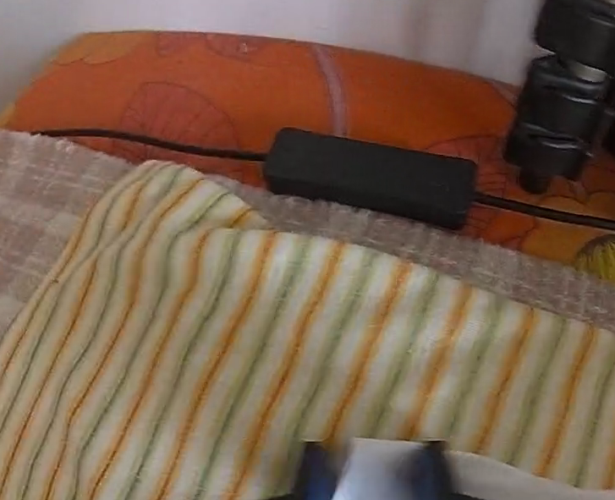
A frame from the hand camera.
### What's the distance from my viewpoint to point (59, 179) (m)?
0.195 m

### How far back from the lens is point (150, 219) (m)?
0.166 m

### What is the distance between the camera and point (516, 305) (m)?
0.131 m

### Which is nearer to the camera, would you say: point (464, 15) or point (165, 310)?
point (165, 310)

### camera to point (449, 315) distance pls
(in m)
0.133 m

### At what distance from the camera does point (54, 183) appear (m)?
0.195 m

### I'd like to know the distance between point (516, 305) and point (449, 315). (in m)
0.019 m

